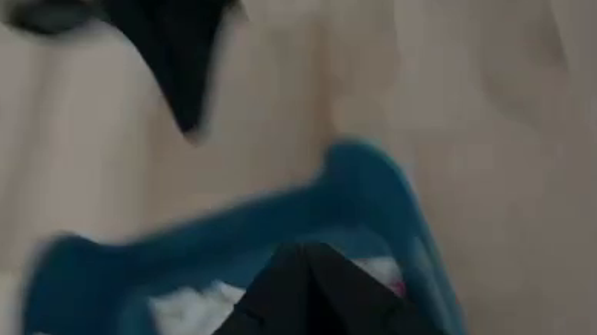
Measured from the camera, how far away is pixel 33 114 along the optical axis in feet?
1.376

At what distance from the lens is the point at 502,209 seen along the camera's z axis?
0.281 meters

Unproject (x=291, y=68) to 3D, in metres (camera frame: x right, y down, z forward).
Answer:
(-0.006, -0.071, 0.363)

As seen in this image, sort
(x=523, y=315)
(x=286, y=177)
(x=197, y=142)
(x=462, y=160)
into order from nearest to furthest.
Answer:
(x=523, y=315) < (x=462, y=160) < (x=286, y=177) < (x=197, y=142)

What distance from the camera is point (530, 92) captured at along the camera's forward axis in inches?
12.08

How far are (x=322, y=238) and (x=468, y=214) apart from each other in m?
0.083

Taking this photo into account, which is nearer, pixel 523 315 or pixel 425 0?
pixel 523 315

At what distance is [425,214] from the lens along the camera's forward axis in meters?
0.291

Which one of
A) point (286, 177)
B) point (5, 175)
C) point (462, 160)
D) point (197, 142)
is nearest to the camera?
point (462, 160)

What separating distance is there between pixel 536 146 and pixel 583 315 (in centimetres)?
9.3

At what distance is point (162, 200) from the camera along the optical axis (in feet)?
1.125

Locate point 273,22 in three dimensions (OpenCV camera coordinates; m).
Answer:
(-0.021, -0.112, 0.388)

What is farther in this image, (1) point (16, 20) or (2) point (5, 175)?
(2) point (5, 175)

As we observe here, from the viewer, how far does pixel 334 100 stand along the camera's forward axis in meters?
0.341

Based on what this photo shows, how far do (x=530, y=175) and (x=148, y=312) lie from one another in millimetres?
227

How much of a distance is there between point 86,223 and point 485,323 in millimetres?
268

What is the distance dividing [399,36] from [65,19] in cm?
21.5

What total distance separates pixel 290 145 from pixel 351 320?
0.267 m

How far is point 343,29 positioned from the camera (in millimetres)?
365

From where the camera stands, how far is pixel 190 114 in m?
0.261

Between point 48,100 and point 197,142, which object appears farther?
point 48,100

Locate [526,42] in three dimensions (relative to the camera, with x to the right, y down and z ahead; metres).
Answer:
(0.139, -0.077, 0.322)

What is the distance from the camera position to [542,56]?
1.033 ft
